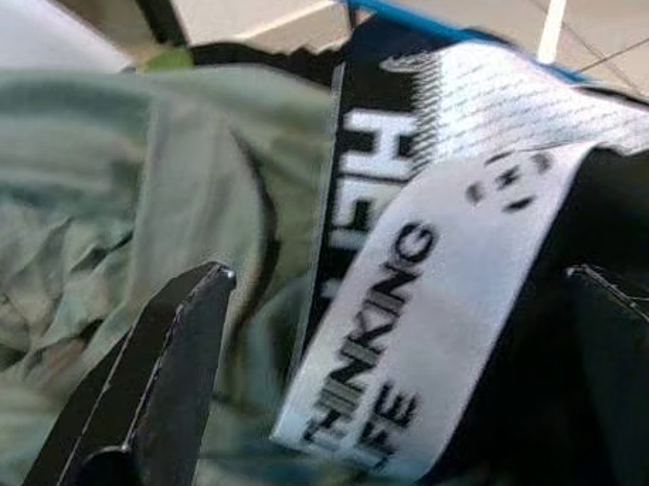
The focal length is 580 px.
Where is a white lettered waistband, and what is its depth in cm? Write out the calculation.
Position in the image: (447, 272)
Edges: (347, 460), (495, 156)
Span in pixels = √((495 - 347)² + (460 - 156)²) = 338 px
Real span ≈ 7.6 cm
Depth = focal length × real span / span in pixels = 580 × 7.6 / 338 = 13.0 cm
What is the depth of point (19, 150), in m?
0.190
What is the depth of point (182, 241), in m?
0.175
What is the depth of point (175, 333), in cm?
8.2
